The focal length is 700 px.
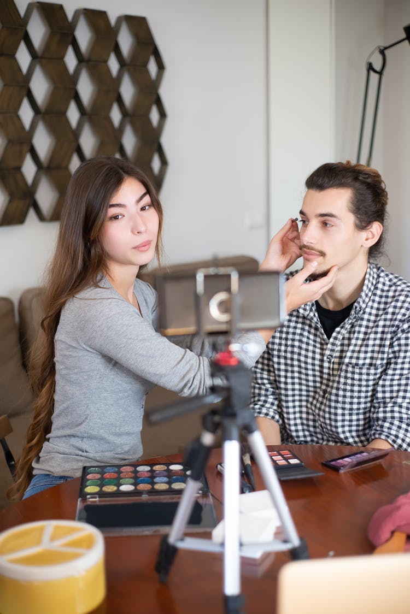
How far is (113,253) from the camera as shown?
1.55 metres

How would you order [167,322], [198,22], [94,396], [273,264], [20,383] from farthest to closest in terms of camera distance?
[198,22]
[20,383]
[273,264]
[94,396]
[167,322]

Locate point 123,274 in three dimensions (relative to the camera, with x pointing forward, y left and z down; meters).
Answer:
(1.60, 0.19, -0.07)

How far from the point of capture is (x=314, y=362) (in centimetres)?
182

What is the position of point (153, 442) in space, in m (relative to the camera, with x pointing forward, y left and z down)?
(2.46, 0.18, 0.48)

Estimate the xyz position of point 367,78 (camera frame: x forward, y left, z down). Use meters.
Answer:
(3.68, -0.85, -1.20)

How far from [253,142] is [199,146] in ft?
1.16

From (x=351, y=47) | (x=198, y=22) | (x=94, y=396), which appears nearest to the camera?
(x=94, y=396)

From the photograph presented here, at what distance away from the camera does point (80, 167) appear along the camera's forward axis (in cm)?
158

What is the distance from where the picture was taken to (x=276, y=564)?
3.16ft

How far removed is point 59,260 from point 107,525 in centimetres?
69

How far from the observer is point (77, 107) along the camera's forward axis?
9.51ft

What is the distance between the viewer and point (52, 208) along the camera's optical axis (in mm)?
2857

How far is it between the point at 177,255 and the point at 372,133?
4.44ft

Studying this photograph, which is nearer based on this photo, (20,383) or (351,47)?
(20,383)

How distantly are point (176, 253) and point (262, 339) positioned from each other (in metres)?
1.98

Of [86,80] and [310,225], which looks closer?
[310,225]

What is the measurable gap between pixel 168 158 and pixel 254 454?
2589 millimetres

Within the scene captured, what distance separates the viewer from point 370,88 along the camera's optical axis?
400 centimetres

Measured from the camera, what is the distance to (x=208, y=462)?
1.33 m

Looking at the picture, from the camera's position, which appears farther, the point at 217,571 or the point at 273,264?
the point at 273,264

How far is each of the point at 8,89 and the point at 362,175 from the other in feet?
4.76

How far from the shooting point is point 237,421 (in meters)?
0.79
